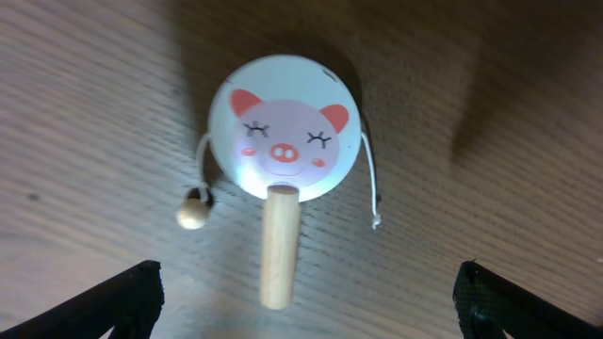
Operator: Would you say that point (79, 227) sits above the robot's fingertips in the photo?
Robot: yes
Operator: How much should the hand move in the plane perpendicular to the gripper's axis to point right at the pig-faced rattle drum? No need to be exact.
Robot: left by 0 centimeters, up by 4 centimeters
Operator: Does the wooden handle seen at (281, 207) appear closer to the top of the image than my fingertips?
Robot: yes
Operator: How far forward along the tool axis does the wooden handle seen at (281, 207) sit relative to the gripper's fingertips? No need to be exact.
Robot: about 2 centimeters
